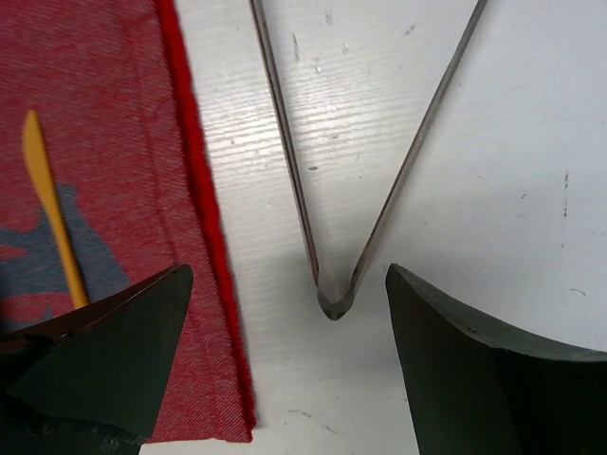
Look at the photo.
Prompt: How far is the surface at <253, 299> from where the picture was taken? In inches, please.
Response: Approx. 9.4in

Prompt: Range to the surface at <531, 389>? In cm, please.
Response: Approx. 5.6cm

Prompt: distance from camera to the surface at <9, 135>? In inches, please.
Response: Approx. 9.0in

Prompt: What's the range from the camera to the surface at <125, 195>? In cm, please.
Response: Approx. 22.6cm

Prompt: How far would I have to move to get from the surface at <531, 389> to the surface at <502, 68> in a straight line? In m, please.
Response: Approx. 0.197m

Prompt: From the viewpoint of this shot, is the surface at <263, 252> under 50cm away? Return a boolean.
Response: True

